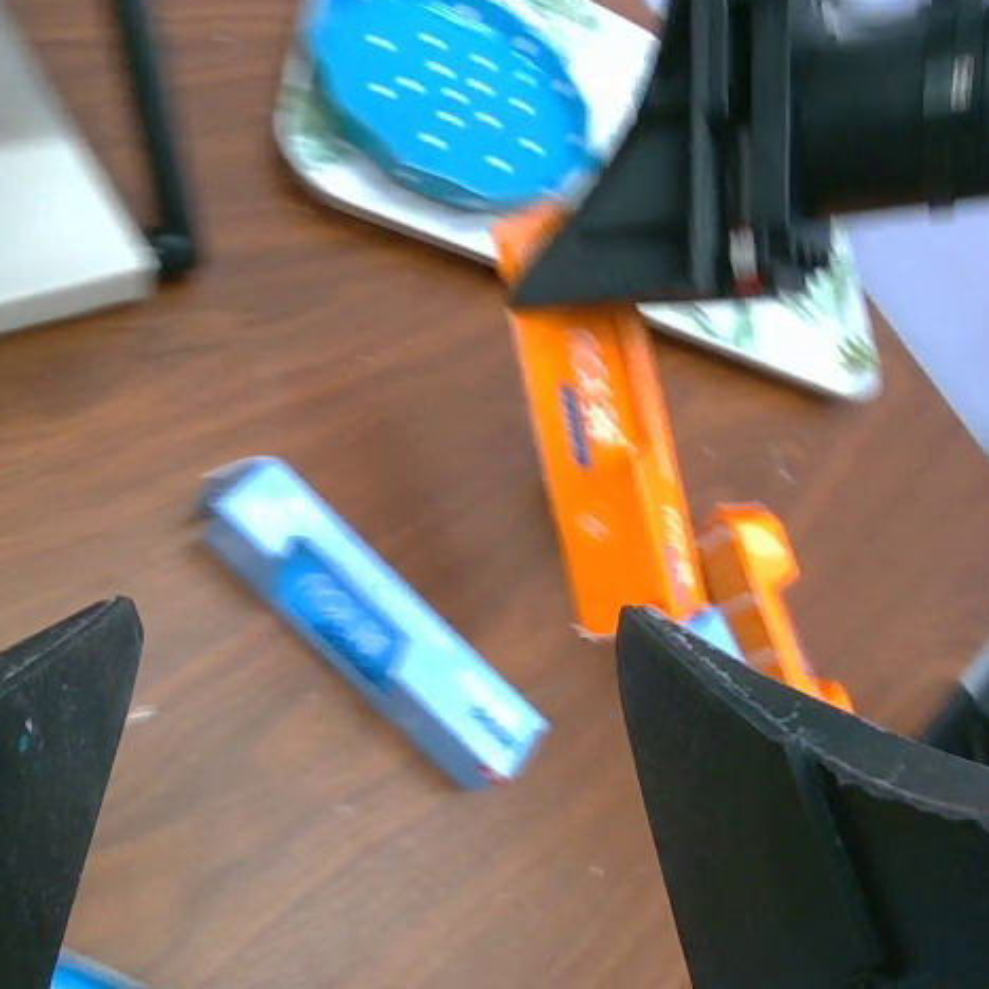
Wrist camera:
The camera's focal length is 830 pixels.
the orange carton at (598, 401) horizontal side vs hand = right
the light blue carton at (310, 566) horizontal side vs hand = left
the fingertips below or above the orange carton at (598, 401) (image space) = below
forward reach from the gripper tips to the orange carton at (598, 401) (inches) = 6.0
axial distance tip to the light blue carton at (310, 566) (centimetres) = 11.8
